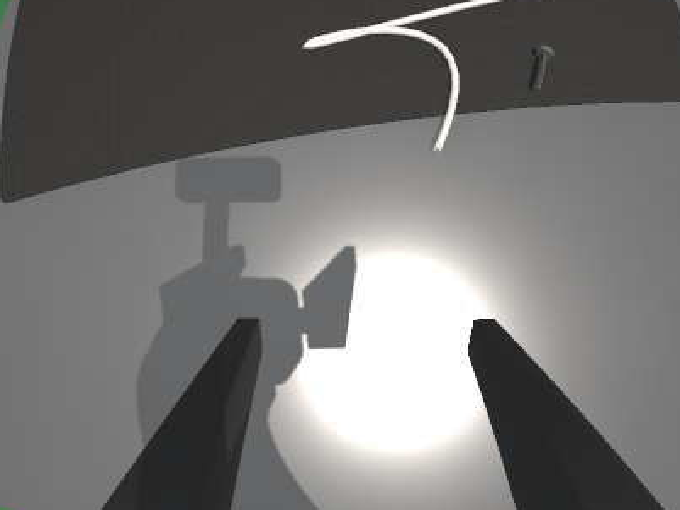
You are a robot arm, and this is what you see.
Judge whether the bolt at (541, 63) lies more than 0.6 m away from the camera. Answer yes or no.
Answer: no
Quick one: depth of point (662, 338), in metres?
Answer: 0.280 m
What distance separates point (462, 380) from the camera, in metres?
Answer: 0.272 m
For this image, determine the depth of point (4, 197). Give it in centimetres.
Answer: 26.5 cm
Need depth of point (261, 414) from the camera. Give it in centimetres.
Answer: 26.6 cm
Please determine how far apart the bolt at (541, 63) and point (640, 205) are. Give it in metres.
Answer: 0.141 m
